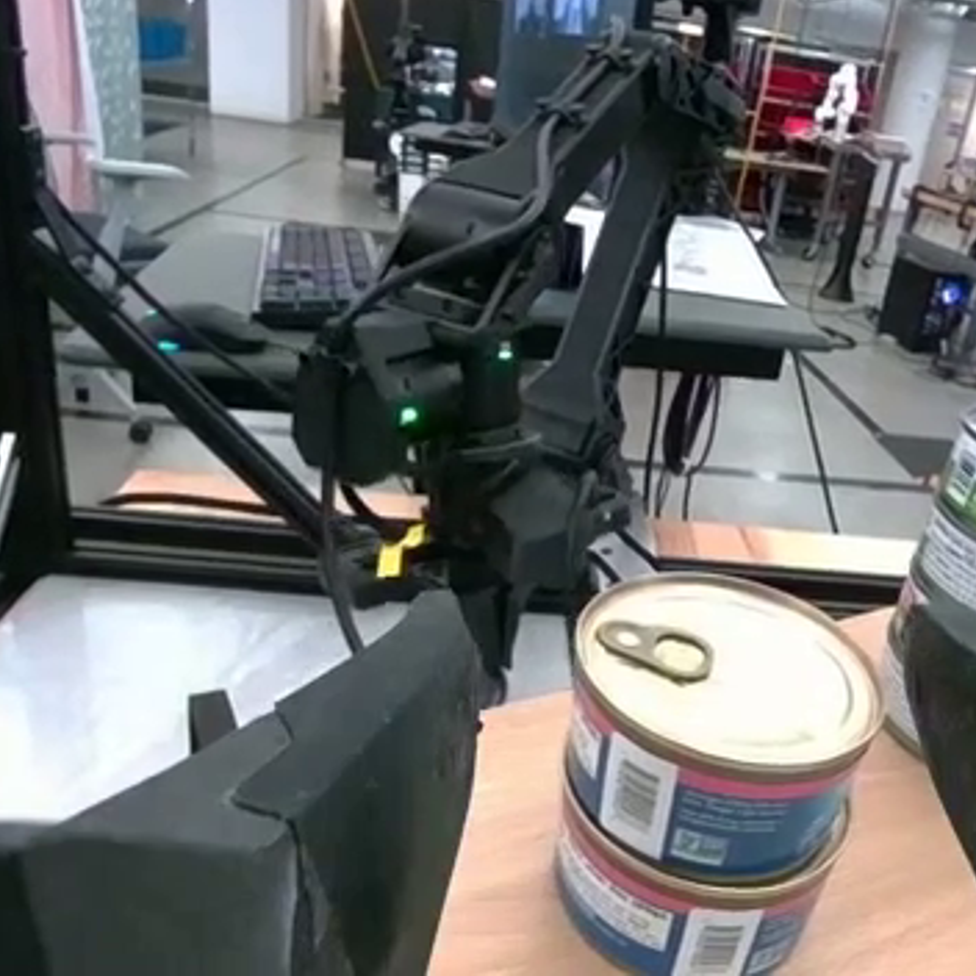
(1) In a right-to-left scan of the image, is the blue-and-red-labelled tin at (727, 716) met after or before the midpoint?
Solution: Before.
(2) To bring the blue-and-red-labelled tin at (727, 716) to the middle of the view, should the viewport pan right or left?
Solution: Right.
